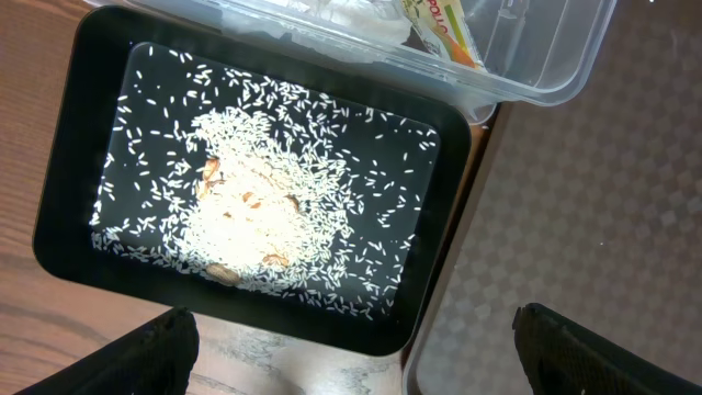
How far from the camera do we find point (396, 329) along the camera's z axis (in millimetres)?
280

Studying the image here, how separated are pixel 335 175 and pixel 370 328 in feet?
0.42

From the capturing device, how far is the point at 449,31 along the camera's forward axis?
10.19 inches

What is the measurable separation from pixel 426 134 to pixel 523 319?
0.21 m

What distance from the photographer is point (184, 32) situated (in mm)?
243

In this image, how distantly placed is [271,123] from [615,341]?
348 millimetres

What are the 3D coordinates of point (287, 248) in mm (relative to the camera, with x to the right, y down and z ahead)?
(-53, 40, 288)

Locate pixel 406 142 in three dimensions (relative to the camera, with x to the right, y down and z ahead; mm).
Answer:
(42, -45, 283)

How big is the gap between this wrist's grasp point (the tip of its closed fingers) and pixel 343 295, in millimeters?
204

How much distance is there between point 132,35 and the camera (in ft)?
0.84

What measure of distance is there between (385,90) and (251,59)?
10.1 centimetres

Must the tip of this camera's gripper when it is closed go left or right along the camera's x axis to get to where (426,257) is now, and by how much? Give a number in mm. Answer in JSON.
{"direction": "right", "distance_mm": 58}

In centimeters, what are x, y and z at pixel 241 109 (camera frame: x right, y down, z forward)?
(-8.6, -6.9, 27.5)

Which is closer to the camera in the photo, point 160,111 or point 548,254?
point 160,111

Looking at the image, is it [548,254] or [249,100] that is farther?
[548,254]

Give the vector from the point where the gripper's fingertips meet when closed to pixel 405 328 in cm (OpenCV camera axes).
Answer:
(4.1, 6.6, 17.7)

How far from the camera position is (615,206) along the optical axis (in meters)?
0.30

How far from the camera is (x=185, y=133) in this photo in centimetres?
27.5

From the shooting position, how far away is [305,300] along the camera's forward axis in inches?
11.52

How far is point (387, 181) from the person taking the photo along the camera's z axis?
0.29 metres

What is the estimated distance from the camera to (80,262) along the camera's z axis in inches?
10.47

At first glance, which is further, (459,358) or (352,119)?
(459,358)

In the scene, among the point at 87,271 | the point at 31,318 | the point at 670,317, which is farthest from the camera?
the point at 670,317

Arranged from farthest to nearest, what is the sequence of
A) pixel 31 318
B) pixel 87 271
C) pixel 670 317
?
pixel 670 317, pixel 31 318, pixel 87 271

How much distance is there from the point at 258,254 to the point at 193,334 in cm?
19.3

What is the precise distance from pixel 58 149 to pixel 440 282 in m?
0.29

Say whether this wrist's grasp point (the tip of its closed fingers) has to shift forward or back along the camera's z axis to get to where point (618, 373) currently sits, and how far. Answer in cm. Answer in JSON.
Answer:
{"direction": "back", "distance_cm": 3.7}
